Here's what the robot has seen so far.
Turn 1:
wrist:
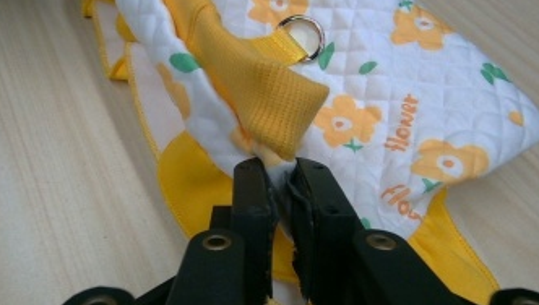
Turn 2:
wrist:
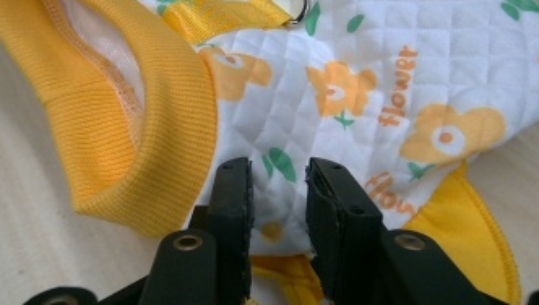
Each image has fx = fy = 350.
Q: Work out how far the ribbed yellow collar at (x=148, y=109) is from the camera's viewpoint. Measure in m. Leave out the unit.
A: 0.086
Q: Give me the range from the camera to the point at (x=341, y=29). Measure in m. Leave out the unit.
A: 0.150
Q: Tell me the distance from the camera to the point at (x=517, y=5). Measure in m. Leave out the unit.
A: 0.118
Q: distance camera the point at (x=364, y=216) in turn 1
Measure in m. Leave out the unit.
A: 0.135
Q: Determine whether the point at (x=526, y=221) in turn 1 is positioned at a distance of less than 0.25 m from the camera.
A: Yes
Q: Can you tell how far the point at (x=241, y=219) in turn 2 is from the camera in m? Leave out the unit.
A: 0.071
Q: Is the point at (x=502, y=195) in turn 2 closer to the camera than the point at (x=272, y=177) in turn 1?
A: No
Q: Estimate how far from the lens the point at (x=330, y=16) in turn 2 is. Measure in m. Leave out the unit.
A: 0.152
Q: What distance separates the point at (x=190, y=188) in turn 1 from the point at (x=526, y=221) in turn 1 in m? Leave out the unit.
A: 0.158
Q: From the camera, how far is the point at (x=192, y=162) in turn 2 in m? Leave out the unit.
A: 0.091
